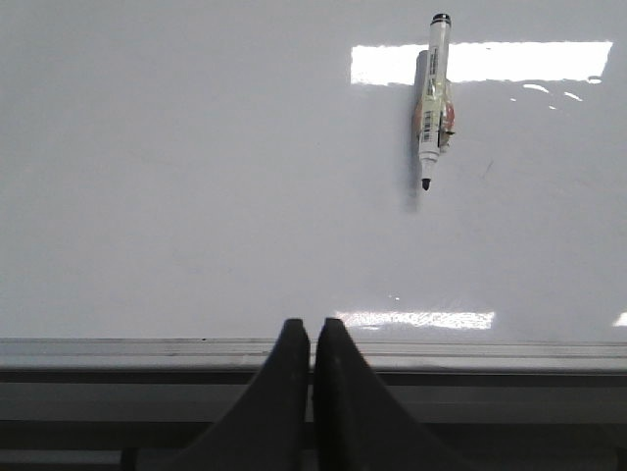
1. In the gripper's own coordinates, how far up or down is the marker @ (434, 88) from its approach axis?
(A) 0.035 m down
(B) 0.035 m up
(B)
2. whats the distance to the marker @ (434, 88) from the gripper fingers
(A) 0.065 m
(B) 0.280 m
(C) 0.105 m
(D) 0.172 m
(B)
